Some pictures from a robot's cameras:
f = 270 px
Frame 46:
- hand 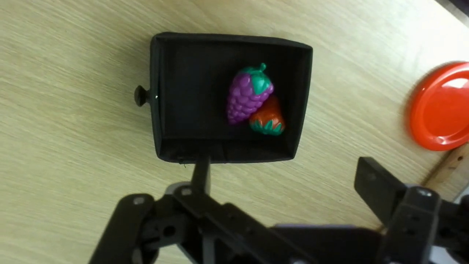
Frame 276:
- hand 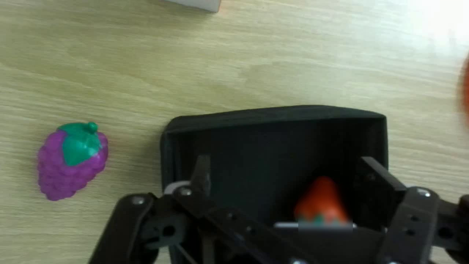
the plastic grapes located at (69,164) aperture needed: 6.2cm.
